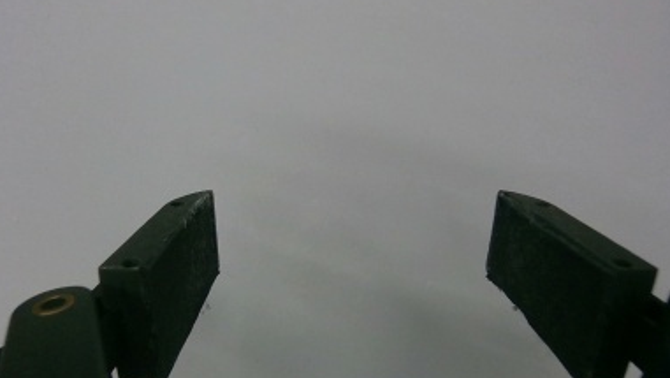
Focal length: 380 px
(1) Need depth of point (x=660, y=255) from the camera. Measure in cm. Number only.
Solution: 13.8
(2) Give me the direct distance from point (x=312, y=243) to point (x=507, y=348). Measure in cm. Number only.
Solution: 7.0
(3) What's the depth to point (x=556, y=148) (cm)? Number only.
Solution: 16.6
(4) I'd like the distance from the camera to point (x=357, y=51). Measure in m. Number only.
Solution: 0.200
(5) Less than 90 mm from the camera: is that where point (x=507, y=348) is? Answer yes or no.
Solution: no
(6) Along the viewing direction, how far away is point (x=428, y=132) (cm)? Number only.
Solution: 16.9
